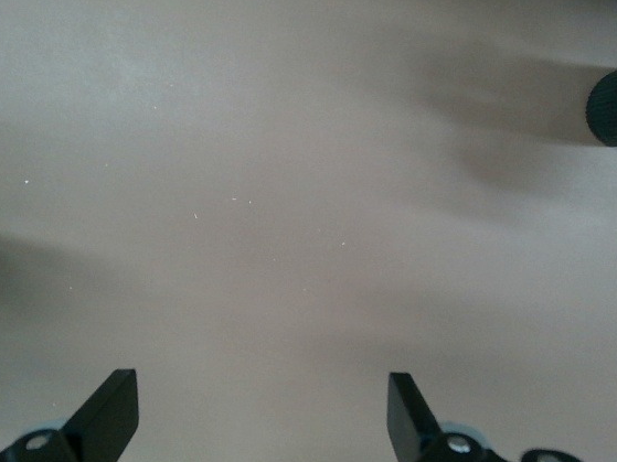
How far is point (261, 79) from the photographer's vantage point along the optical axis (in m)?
0.517

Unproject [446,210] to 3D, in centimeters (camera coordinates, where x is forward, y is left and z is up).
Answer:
(54.8, -17.5, 2.7)

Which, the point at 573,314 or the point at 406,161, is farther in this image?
the point at 573,314

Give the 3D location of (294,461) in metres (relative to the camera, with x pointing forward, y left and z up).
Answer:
(0.596, 0.020, -0.323)

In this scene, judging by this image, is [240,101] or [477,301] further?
[477,301]

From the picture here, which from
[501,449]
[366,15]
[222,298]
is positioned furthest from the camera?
[501,449]

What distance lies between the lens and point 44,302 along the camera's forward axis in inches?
21.70

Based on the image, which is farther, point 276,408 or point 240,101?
point 276,408

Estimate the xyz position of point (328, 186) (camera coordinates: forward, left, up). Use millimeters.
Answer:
(539, -25, 56)

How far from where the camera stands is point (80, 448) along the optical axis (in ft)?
0.367

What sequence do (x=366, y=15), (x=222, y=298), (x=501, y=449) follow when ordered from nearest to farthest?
1. (x=366, y=15)
2. (x=222, y=298)
3. (x=501, y=449)

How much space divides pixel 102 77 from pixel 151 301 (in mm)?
288

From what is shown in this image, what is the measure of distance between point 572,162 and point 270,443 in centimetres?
54.4

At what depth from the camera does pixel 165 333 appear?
0.562 metres

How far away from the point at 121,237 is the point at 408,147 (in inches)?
15.04

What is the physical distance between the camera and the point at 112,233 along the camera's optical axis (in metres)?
0.540

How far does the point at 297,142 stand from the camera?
20.85 inches

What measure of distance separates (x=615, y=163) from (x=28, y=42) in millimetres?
743

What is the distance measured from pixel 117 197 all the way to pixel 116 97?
124mm

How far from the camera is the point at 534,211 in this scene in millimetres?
551

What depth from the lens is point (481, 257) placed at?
1.833 feet

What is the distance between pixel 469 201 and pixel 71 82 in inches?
20.39

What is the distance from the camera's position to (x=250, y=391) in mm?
578
